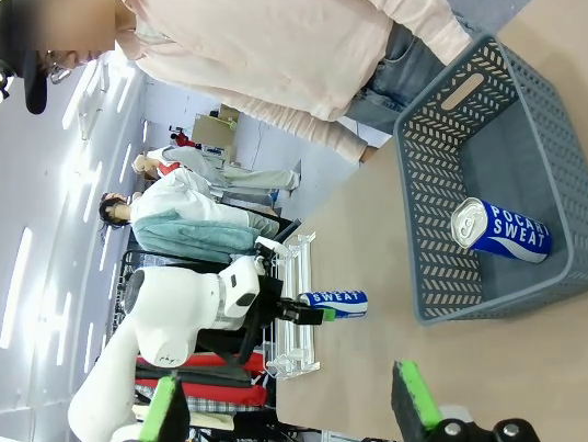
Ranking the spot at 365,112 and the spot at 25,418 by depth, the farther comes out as the spot at 25,418.
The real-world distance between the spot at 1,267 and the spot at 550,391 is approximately 10.7ft.
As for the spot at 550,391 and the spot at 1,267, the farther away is the spot at 1,267.
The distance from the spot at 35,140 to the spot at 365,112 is 9.8ft.
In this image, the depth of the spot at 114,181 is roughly 15.7ft.
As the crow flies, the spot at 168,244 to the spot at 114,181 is 11.3ft.
